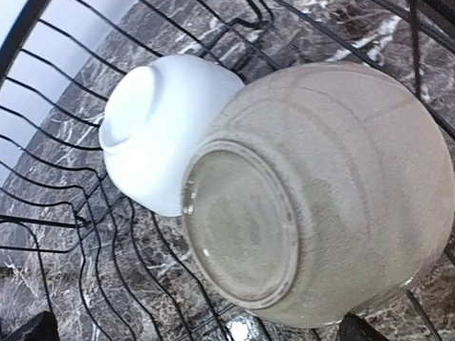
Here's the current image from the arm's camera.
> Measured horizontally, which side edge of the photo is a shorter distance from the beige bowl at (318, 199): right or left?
Right
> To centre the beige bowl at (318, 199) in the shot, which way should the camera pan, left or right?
Right
